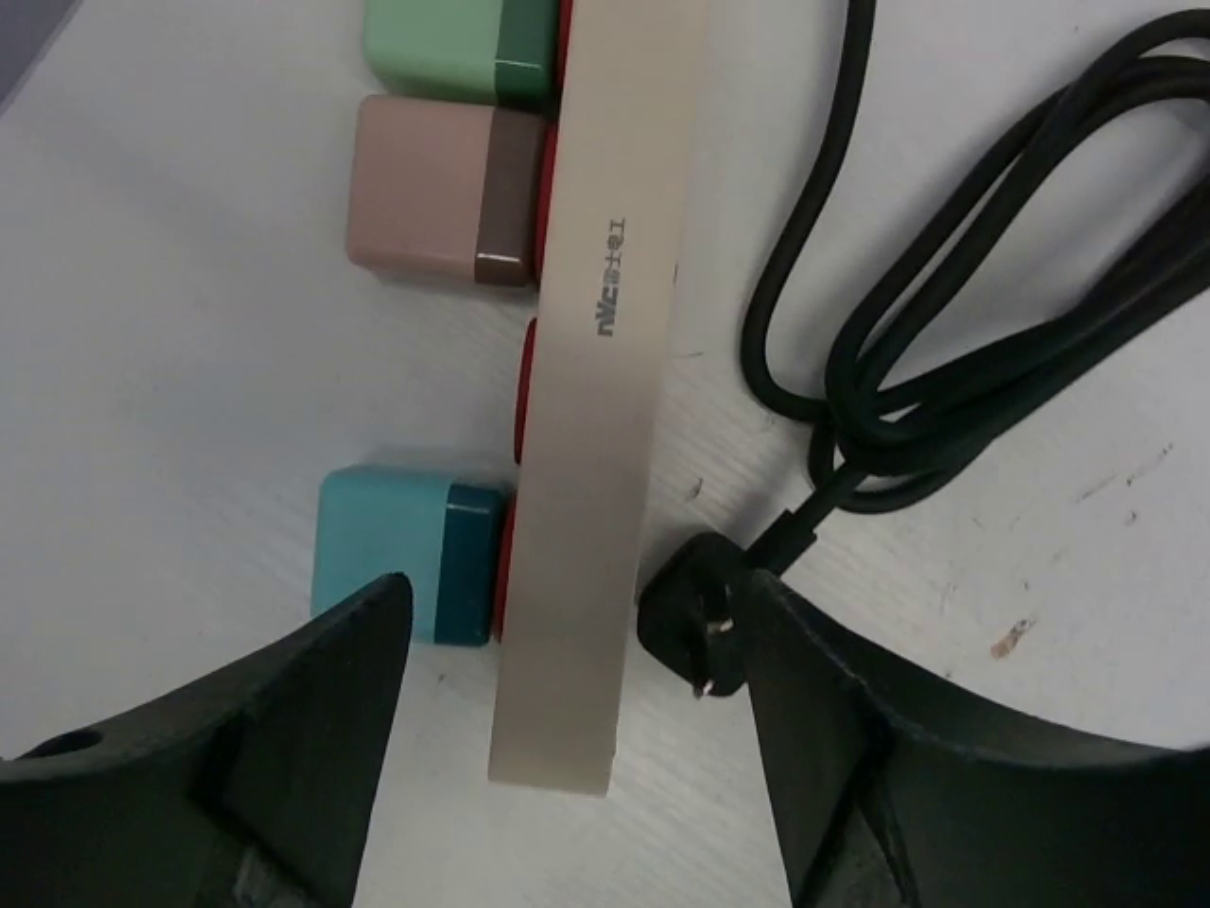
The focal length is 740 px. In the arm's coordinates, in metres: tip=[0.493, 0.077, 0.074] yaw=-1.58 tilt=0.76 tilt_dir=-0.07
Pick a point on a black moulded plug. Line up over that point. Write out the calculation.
Black moulded plug: pixel (687, 625)
Spot straight below the gripper: (575, 564)
Offset right in the image ≈ 0.029 m
Offset up in the image ≈ -0.021 m
Image right, in the arm's axes = (cos(yaw), sin(yaw)) = (cos(-1.58), sin(-1.58)) = (-0.009, -1.000)
Image up, in the arm's axes = (-sin(yaw), cos(yaw)) = (1.000, -0.009)
Move = offset right · image right + offset up · image up = 0.029 · (-0.009, -1.000) + (-0.021) · (1.000, -0.009) = (-0.021, -0.029) m
Target = tip + move = (0.493, 0.077) + (-0.021, -0.029) = (0.472, 0.048) m
Distance to move = √((-0.021)² + (-0.029)²) = 0.036 m
Lined up before the move (within 0.02 m)? 0.036 ≥ 0.02, so no
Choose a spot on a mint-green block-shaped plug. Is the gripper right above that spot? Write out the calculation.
Mint-green block-shaped plug: pixel (477, 52)
Spot straight below the gripper: (575, 564)
Offset right in the image ≈ -0.022 m
Offset up in the image ≈ 0.115 m
Image right, in the arm's axes = (cos(yaw), sin(yaw)) = (cos(-1.58), sin(-1.58)) = (-0.009, -1.000)
Image up, in the arm's axes = (-sin(yaw), cos(yaw)) = (1.000, -0.009)
Move = offset right · image right + offset up · image up = -0.022 · (-0.009, -1.000) + 0.115 · (1.000, -0.009) = (0.115, 0.021) m
Target = tip + move = (0.493, 0.077) + (0.115, 0.021) = (0.608, 0.098) m
Distance to move = √(0.115² + 0.021²) = 0.117 m
Lined up (within 0.02 m)? 0.117 ≥ 0.02, so no
